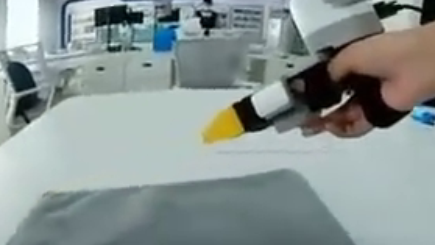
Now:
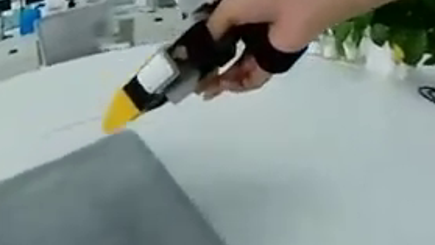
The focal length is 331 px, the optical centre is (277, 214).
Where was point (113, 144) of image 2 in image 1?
[281, 178]
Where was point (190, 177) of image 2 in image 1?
[346, 222]
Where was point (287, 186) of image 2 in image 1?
out of view
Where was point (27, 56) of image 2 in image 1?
[160, 73]
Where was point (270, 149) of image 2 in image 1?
[409, 212]
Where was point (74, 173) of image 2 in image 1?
[241, 195]
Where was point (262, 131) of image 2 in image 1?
[402, 196]
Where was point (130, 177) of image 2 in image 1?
[295, 210]
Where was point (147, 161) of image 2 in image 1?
[309, 200]
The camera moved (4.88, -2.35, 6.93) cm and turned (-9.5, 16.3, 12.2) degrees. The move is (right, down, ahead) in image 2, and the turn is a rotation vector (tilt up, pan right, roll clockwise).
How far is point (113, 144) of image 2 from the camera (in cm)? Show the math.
In image 1: (281, 178)
Lens distortion: too large to triangulate
Estimated depth ≈ 35.1 cm
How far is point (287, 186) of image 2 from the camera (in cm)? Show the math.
In image 1: out of view, so can't triangulate
Estimated depth ≈ 31.0 cm
